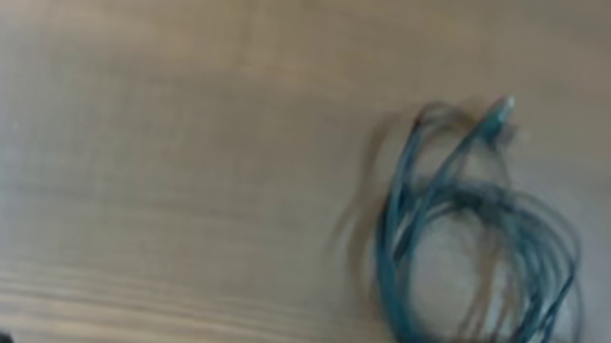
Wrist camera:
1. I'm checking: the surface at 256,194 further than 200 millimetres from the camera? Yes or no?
Yes.
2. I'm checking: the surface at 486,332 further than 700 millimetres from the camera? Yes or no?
No.
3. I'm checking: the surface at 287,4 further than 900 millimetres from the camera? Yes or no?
No.
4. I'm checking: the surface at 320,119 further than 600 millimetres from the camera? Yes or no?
No.
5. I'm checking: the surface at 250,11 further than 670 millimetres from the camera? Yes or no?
No.
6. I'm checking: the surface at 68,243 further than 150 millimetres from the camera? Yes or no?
Yes.
